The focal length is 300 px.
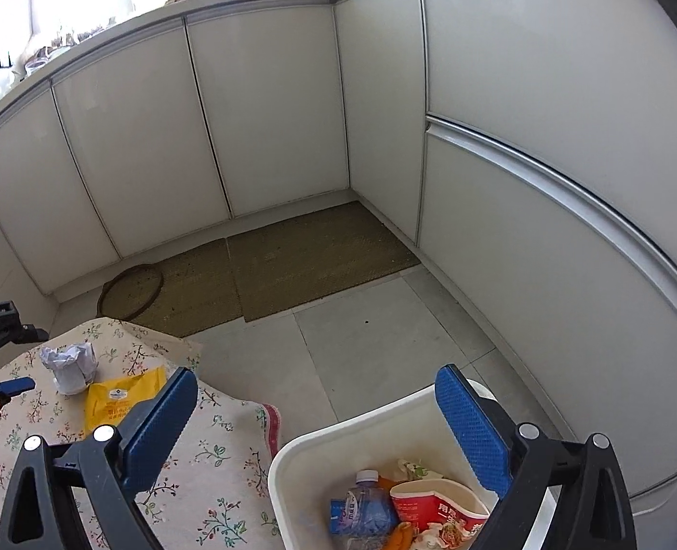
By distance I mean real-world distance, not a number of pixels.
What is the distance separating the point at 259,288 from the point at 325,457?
0.56m

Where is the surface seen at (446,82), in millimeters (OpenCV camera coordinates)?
(191, -330, 408)

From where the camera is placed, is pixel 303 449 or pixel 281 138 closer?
pixel 303 449

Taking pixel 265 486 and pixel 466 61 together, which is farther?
pixel 466 61

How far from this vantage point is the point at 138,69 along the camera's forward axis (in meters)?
0.48

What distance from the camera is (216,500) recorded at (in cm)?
18.3

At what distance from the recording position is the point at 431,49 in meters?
0.40

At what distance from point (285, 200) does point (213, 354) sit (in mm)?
530

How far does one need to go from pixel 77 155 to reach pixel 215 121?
413mm

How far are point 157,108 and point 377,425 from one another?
0.83 m

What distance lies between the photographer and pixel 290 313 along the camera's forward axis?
0.69m

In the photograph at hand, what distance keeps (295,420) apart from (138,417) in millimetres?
488

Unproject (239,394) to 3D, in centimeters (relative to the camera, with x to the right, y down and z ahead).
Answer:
(-19.7, 23.9, 53.9)

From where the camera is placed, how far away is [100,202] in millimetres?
640

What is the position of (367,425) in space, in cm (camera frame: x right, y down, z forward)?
(2.8, 13.7, 24.6)

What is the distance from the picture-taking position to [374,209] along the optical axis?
94.8 centimetres

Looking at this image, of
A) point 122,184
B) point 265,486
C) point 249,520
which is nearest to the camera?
point 249,520

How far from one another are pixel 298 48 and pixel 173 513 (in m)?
0.95

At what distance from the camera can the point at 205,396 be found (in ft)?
0.89

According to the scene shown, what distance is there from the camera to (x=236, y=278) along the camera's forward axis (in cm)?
79.3

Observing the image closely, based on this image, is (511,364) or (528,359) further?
(511,364)

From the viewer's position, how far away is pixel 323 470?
282mm

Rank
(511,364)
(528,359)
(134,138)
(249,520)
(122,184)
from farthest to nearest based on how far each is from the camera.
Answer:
(122,184) > (134,138) > (511,364) > (528,359) > (249,520)
